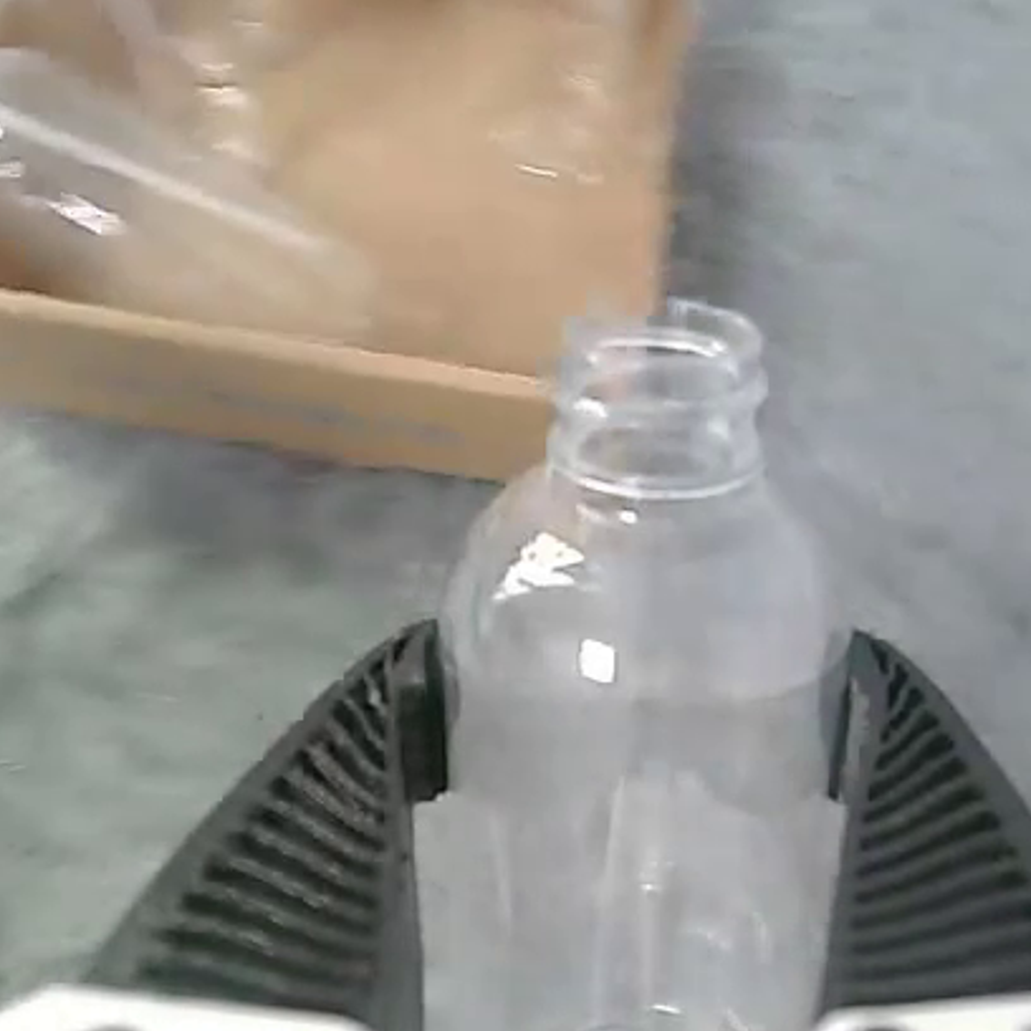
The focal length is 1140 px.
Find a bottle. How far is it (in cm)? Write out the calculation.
Location: (630, 837)
Edge pixels: (458, 692), (822, 692)
Size in pixels = 822 - 458 = 364 px
Physical size ≈ 4.0 cm
Depth = focal length × physical size / size in pixels = 1140 × 4.0 / 364 = 12.5 cm
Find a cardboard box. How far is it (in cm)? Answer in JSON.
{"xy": [410, 54], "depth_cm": 32.3}
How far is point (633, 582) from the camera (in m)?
0.128
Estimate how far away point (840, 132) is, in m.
0.317
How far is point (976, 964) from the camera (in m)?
0.085
